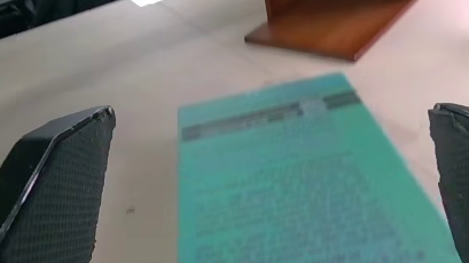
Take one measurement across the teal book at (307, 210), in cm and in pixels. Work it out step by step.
True size ≈ 16.9 cm
Edges: (179, 214), (434, 208)
Size in the image = √((434 - 179)² + (214 - 208)²) = 255 px
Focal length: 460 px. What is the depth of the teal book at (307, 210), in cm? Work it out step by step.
Distance from the camera = focal length × true size / size in the image = 460 × 16.9 / 255 = 30.5 cm
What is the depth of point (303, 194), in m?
0.315
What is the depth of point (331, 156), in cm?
34.1
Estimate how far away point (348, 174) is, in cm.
32.0
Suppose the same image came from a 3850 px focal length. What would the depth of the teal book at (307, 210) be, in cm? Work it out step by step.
Distance from the camera = focal length × true size / size in the image = 3850 × 16.9 / 255 = 255.2 cm
